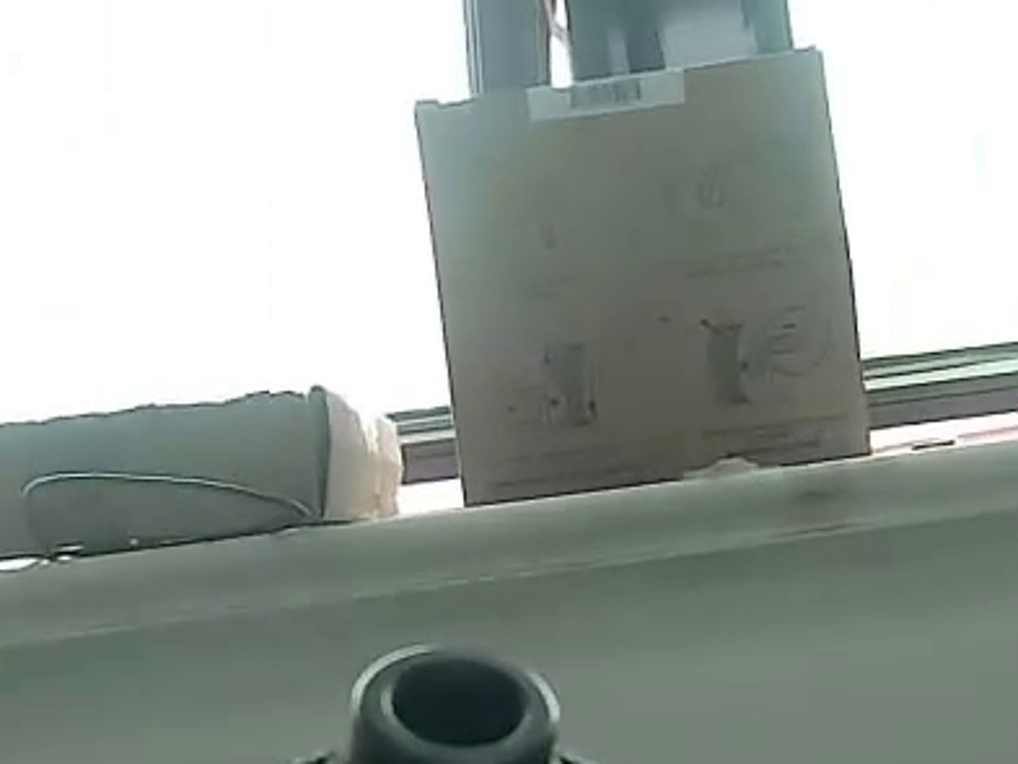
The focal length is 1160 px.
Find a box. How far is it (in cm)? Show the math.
Pixel: (641, 226)
Endpoints: (442, 303), (845, 251)
Size in pixels = √((845 - 442)² + (303 - 251)²) = 406 px
Actual size ≈ 18.2 cm
Distance from the camera = focal length × actual size / size in pixels = 1160 × 18.2 / 406 = 52.0 cm
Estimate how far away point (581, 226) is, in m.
0.521
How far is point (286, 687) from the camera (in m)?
0.470
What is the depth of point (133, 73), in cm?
76.6
